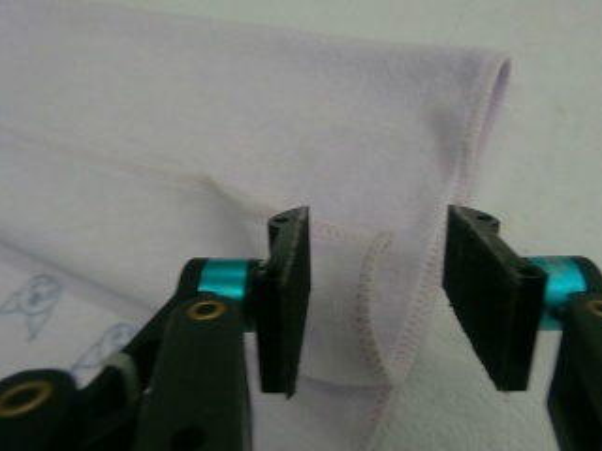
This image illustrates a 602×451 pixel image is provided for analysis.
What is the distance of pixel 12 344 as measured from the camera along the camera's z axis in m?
0.18

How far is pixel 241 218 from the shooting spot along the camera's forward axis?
181mm

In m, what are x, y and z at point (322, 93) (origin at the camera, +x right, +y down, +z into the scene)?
(0.011, -0.068, 0.210)

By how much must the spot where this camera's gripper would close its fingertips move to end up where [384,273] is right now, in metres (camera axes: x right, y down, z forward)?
(0.012, 0.011, 0.034)

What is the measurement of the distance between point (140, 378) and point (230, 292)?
2.1cm

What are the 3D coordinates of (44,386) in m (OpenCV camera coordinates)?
(-0.034, 0.022, 0.057)

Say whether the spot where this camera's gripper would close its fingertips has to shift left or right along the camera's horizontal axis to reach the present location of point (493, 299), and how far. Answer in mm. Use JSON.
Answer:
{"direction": "right", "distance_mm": 18}

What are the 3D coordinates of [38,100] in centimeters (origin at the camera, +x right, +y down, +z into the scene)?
(-16.3, -7.8, 26.8)

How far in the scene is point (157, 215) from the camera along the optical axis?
19.8cm

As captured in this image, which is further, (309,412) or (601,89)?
(601,89)

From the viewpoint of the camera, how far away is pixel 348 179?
17.9 cm

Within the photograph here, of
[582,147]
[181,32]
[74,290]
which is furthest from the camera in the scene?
[181,32]

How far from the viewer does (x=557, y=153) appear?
163 millimetres

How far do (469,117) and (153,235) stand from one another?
0.498 ft

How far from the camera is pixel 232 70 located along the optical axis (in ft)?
0.78

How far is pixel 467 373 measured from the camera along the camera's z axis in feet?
0.43

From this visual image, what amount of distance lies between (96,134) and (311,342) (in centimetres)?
17.8

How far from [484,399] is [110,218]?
0.18 metres

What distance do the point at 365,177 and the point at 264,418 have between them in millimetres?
103

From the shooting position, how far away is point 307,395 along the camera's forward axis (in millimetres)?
140

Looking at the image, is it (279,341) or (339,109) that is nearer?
(279,341)

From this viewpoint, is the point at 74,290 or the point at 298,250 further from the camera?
the point at 74,290

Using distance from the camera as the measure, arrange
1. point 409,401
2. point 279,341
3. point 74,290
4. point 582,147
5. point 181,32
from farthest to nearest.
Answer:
point 181,32, point 74,290, point 582,147, point 409,401, point 279,341

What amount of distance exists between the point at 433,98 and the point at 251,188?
9.5 centimetres

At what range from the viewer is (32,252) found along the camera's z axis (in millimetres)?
205

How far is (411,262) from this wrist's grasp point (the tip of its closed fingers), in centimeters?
4.1

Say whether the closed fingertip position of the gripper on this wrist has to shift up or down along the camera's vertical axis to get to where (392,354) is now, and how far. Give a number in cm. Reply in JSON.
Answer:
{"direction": "down", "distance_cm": 3.6}
